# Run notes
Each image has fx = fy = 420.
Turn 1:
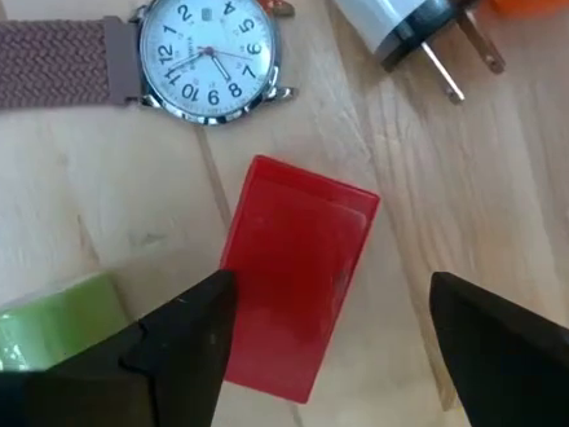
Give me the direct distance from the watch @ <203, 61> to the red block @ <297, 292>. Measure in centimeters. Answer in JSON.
{"result_cm": 6.7}

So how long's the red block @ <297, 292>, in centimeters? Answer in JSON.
{"result_cm": 6.0}

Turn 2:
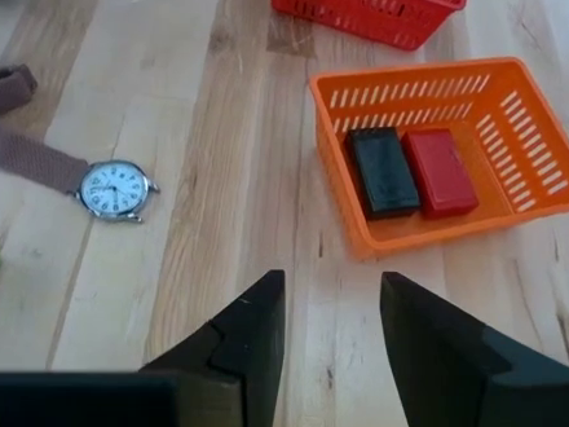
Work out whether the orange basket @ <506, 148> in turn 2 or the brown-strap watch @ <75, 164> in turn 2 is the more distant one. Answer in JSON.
{"result": "orange basket"}

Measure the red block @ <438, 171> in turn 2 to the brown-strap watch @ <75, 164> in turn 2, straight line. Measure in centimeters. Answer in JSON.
{"result_cm": 23.2}

